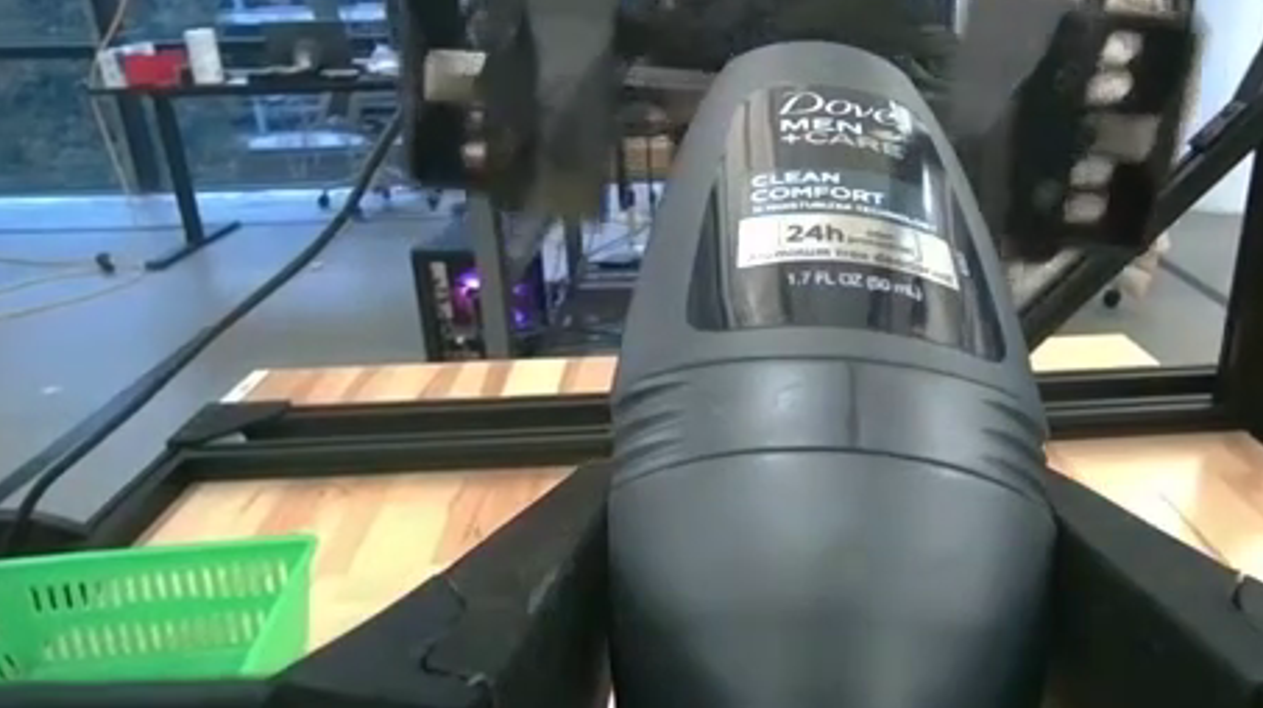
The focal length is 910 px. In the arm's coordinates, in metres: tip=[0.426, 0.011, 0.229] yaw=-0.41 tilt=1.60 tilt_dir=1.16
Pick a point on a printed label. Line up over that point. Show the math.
Printed label: at (835, 210)
Where the gripper would land: (822, 500)
Error right in the picture ≈ 0.002 m
Error up in the picture ≈ -0.001 m
Picture right, in the arm's axes = (cos(yaw), sin(yaw)) = (cos(-0.41), sin(-0.41)) = (0.917, -0.399)
Picture up, in the arm's axes = (-sin(yaw), cos(yaw)) = (0.399, 0.917)
Move = error right × picture right + error up × picture up = 0.002 × (0.917, -0.399) + (-0.001) × (0.399, 0.917) = (0.001, -0.002) m
New position = tip + move = (0.426, 0.011) + (0.001, -0.002) = (0.427, 0.009) m
Length of the move = √(0.001² + (-0.002)²) = 0.002 m
Lined up to begin with (within 0.02 m)? 0.002 < 0.02, so yes
